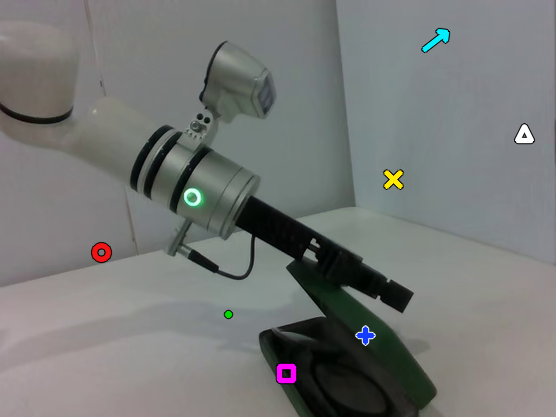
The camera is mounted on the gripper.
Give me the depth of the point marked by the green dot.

About 559 mm.

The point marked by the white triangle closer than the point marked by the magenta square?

No.

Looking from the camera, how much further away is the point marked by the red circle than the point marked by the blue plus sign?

About 433 mm.

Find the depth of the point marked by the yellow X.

About 798 mm.

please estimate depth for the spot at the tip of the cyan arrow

About 617 mm.

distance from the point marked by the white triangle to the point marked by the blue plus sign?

About 326 mm.

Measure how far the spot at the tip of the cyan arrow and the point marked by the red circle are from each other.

About 553 mm.

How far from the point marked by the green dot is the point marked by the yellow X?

About 364 mm.

